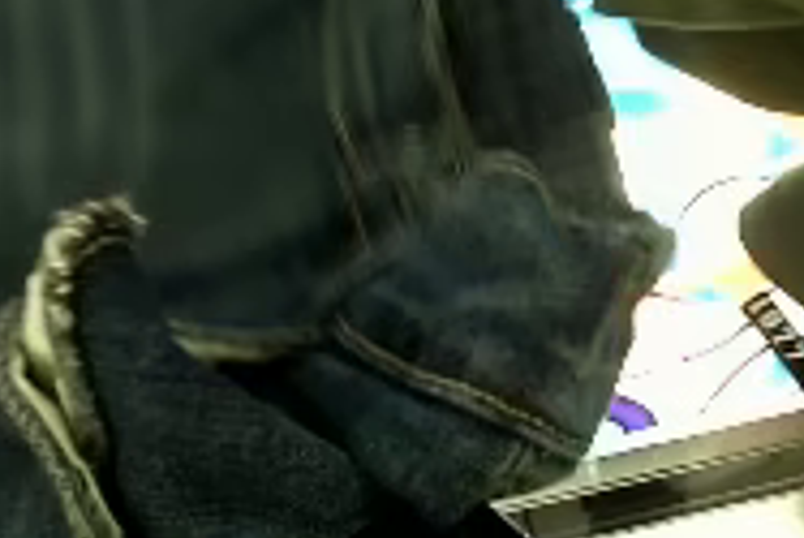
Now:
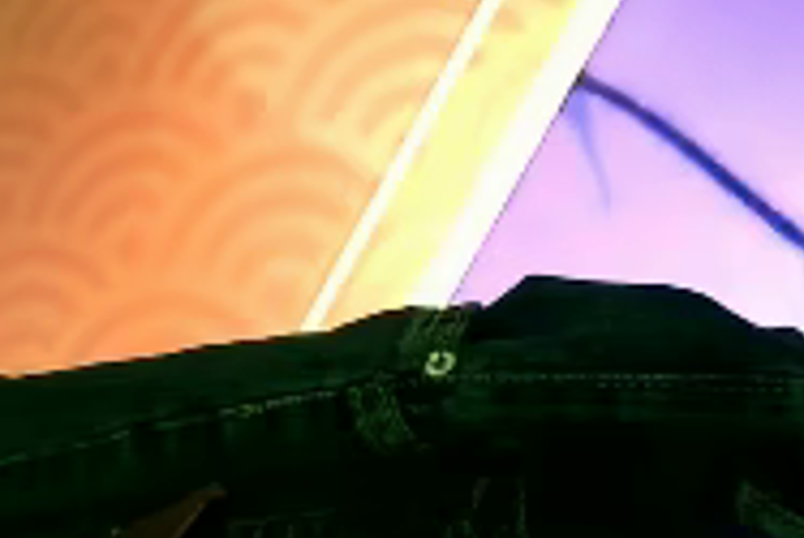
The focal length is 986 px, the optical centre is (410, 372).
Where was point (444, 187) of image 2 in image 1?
out of view
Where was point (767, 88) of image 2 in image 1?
out of view
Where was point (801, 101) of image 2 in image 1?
out of view
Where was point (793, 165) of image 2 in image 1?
out of view
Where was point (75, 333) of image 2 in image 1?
out of view
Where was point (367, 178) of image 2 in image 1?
out of view
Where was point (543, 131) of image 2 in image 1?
out of view
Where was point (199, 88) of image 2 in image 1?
out of view
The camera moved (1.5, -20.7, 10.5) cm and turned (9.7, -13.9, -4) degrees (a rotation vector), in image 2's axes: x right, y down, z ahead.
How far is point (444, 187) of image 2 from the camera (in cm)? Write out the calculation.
In image 1: out of view, so can't triangulate
Estimated depth ≈ 35.8 cm
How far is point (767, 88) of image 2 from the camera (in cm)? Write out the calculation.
In image 1: out of view, so can't triangulate
Estimated depth ≈ 31.6 cm
